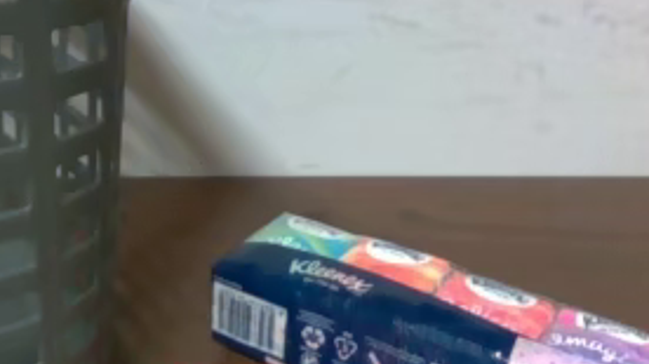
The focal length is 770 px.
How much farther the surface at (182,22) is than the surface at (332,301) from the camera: 8.6 inches.
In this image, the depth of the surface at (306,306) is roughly 14.4 inches.
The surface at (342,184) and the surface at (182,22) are 7.0 inches apart.
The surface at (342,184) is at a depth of 24.7 inches.
